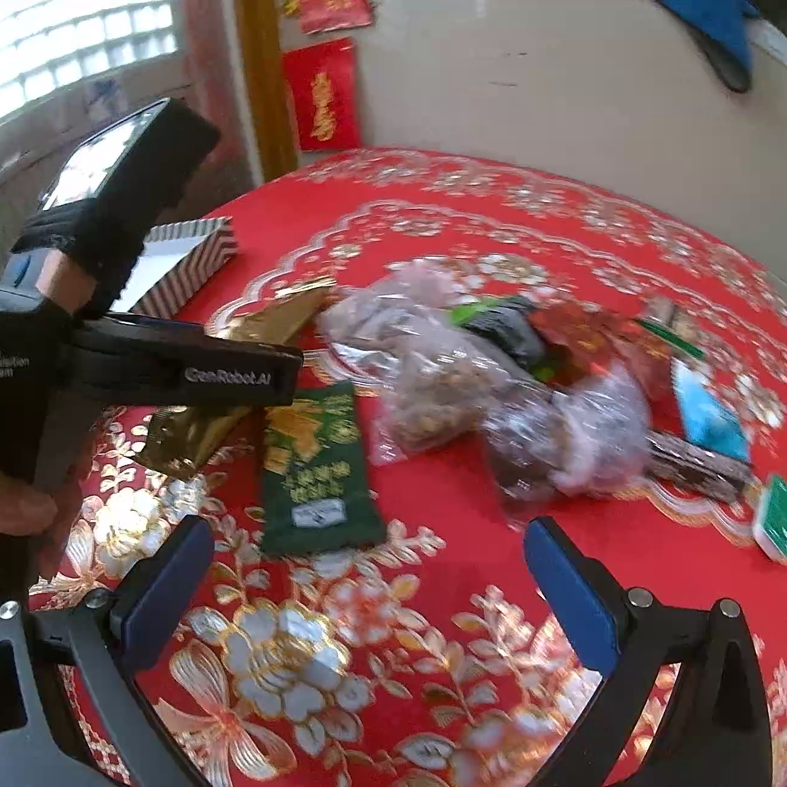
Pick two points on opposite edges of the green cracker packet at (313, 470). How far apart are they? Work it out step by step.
Real size ~ 4.7 cm
Endpoints: (262, 480), (364, 462)
Size in the image = sqrt((364 - 262)**2 + (480 - 462)**2) = 104 px
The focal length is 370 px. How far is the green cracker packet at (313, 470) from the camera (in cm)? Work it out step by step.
Distance from the camera = focal length * real size / size in the image = 370 * 4.7 / 104 = 16.7 cm
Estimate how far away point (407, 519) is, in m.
0.157
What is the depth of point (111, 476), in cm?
17.7
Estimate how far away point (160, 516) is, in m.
0.162
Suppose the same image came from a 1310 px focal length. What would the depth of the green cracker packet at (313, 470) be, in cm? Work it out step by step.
Distance from the camera = focal length * real size / size in the image = 1310 * 4.7 / 104 = 59.2 cm
